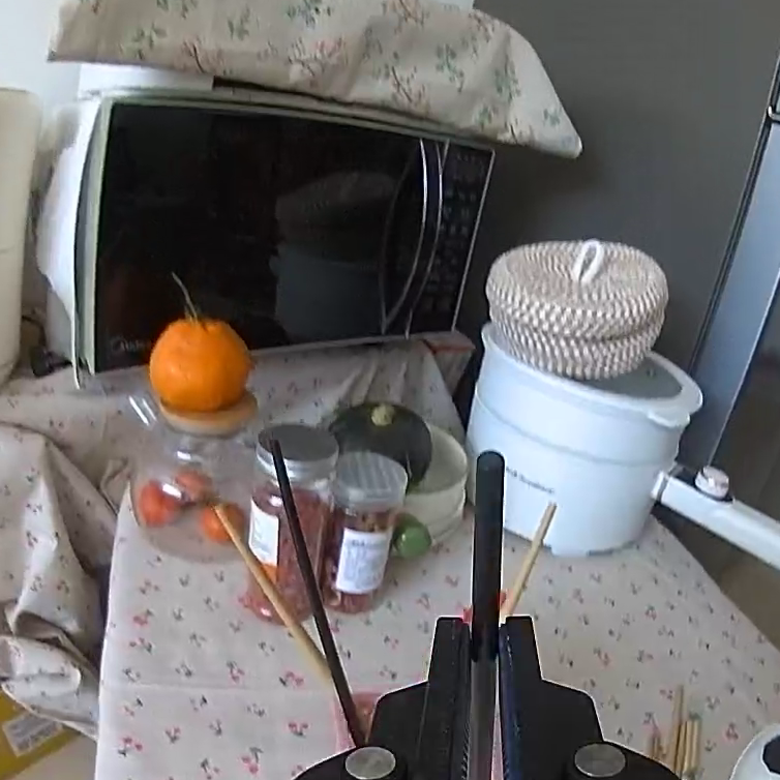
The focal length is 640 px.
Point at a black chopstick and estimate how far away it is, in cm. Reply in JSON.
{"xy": [487, 532], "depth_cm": 14.0}
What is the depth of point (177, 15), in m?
0.342
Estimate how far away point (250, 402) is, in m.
0.505
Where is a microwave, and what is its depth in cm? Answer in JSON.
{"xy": [289, 233], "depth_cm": 57.3}
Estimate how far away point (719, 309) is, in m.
0.735
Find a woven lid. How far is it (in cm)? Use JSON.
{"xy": [574, 305], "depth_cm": 52.0}
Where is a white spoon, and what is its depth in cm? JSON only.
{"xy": [759, 776], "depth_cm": 25.9}
